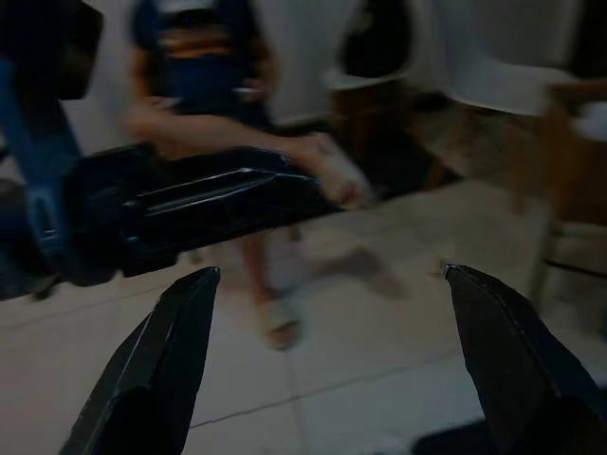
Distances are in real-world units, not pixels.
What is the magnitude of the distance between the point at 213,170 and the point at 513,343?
0.11 meters

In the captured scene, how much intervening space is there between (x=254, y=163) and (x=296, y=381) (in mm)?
897

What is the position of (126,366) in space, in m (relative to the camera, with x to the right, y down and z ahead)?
(-0.032, 0.026, 0.069)

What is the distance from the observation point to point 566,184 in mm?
820

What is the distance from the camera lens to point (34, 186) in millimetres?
134

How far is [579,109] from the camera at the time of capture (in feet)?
2.97

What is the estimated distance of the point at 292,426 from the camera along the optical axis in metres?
0.87

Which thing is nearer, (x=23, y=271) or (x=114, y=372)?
(x=114, y=372)

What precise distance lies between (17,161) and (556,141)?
0.99 metres

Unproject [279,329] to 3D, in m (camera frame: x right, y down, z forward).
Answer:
(-0.063, 0.285, 1.011)

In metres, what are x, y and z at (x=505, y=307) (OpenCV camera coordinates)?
(0.043, 0.019, 0.082)

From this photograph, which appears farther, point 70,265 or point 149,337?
point 70,265

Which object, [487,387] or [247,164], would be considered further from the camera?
[247,164]

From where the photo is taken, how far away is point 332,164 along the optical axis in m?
0.94

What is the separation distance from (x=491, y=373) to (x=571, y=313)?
108.1 centimetres

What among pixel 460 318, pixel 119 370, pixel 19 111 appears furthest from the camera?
pixel 19 111

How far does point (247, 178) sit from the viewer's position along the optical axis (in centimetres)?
14.6

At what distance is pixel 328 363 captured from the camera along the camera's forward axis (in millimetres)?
960

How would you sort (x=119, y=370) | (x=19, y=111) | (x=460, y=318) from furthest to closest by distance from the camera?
(x=19, y=111) → (x=460, y=318) → (x=119, y=370)

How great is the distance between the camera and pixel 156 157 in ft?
0.48

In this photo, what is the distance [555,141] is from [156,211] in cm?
96.5

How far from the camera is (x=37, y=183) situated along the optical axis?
133mm

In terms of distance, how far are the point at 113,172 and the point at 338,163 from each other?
822 mm
